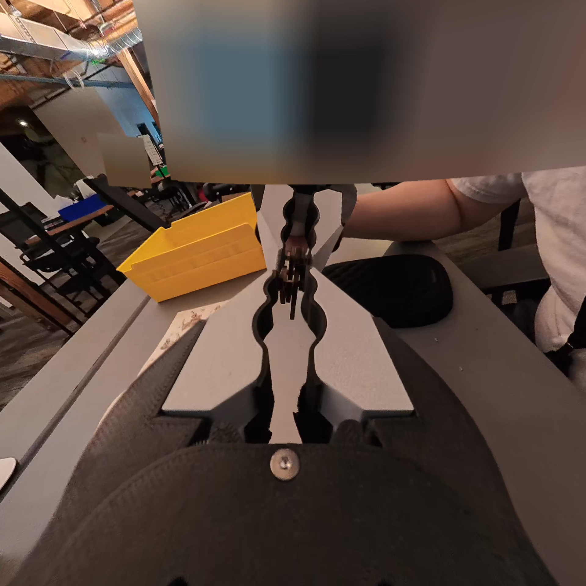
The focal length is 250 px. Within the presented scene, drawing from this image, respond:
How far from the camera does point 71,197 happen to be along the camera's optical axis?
1.880m

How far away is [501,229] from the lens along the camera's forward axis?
655 mm

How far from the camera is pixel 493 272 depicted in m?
0.431

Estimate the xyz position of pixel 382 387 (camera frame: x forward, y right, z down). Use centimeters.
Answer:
(6.9, 2.5, 2.7)

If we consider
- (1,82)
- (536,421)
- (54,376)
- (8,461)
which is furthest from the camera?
(1,82)

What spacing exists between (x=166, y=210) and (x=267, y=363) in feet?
17.386

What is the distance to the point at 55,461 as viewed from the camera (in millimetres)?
297

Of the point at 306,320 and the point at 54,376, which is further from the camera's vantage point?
the point at 54,376

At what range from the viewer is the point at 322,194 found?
211mm

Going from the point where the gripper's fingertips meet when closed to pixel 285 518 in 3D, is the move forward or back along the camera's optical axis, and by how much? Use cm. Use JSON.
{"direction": "back", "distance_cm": 11.0}

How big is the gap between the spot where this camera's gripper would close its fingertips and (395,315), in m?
0.171

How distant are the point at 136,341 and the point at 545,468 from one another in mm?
531

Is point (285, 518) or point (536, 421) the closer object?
point (285, 518)

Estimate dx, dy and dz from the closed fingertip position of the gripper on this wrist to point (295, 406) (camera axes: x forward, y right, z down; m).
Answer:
(0.096, 0.004, 0.129)

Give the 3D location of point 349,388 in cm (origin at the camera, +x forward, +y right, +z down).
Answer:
(6.9, 1.6, 2.7)

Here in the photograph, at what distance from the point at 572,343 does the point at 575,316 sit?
3.0 centimetres

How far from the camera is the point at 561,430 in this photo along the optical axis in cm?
17.0

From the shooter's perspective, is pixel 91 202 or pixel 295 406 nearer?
pixel 295 406

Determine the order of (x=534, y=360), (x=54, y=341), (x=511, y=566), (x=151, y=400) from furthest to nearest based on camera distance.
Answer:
(x=54, y=341)
(x=534, y=360)
(x=151, y=400)
(x=511, y=566)

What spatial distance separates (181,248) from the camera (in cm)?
44.6

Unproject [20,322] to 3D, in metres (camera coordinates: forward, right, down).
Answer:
(3.069, -3.397, 0.368)

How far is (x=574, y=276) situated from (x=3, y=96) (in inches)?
318.89

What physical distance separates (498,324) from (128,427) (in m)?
0.304

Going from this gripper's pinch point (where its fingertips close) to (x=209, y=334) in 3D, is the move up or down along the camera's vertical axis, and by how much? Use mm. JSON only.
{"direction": "down", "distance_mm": 29}

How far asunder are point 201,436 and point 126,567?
24mm

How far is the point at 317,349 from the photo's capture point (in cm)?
8.2

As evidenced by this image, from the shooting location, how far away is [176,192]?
408.7 cm
